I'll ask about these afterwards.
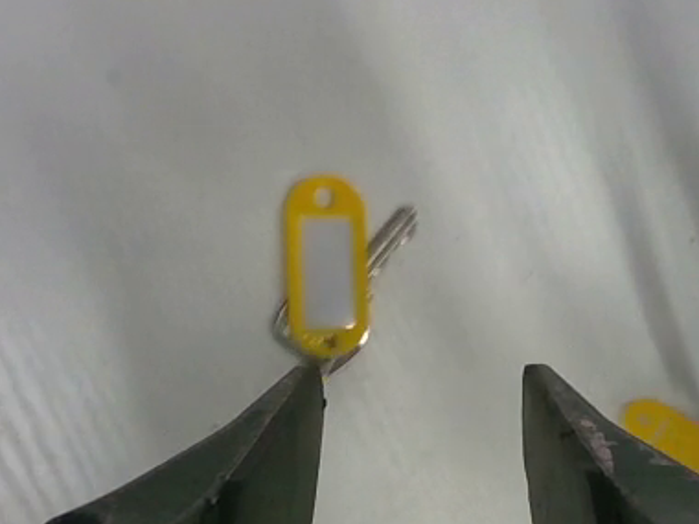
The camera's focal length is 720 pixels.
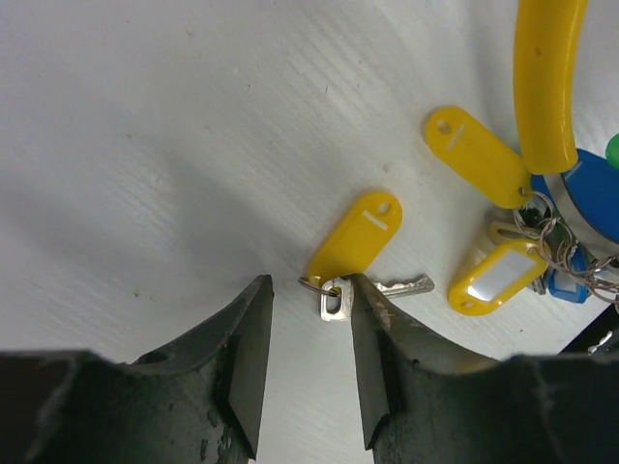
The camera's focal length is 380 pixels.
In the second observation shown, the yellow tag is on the right.
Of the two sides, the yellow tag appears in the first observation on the right.
